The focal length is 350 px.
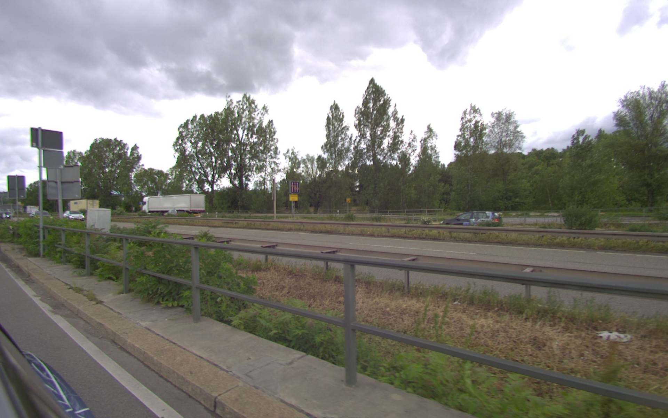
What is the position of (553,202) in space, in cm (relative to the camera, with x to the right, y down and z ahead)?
(2806, -67, 4338)

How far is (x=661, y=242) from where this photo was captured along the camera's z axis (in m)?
12.8

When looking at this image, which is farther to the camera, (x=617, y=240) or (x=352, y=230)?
(x=352, y=230)

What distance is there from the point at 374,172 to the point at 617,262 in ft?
137

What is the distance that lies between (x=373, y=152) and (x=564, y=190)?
80.9 feet

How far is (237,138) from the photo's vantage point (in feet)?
206

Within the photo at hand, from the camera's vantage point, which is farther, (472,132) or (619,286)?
(472,132)

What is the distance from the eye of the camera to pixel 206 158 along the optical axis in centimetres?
6672

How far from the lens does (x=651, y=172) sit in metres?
33.8

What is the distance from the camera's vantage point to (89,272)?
852 centimetres

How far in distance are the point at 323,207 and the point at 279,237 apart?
43290mm

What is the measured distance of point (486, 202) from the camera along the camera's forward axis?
1865 inches

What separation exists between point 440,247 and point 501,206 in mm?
32009

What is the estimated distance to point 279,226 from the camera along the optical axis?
25.7 metres

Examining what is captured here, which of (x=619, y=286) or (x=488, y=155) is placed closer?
(x=619, y=286)

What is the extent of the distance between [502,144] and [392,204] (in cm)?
2008

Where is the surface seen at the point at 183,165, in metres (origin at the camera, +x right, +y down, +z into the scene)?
(-31.37, -8.94, 75.00)

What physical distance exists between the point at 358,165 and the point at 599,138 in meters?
29.8

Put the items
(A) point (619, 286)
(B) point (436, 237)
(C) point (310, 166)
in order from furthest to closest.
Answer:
(C) point (310, 166) → (B) point (436, 237) → (A) point (619, 286)

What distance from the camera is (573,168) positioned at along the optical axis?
38107 millimetres

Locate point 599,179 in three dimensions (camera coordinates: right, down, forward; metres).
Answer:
(28.19, -2.88, 36.18)

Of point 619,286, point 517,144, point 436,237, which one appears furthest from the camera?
point 517,144

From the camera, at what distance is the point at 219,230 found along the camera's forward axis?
28.1 metres
